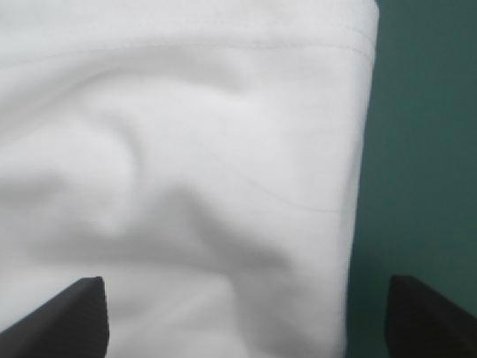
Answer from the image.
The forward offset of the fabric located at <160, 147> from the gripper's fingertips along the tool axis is 6.1 cm.
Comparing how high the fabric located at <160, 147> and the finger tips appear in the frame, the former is higher.
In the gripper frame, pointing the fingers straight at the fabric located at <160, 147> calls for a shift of 3.2 cm to the left and 3.0 cm up.
